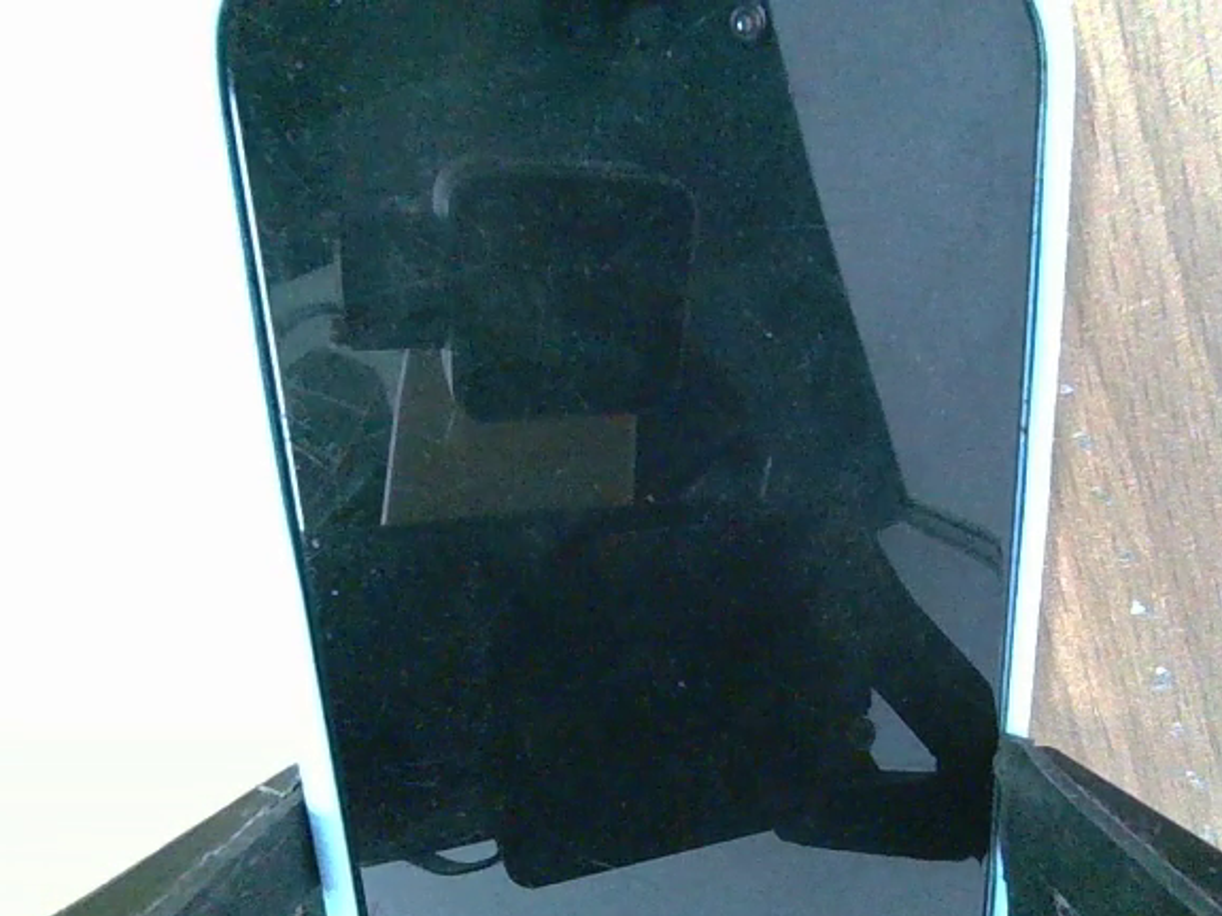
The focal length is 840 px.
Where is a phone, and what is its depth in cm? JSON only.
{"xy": [657, 302], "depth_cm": 7.9}
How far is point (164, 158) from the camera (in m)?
0.08
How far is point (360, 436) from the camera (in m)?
0.08
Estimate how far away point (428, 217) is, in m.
0.07
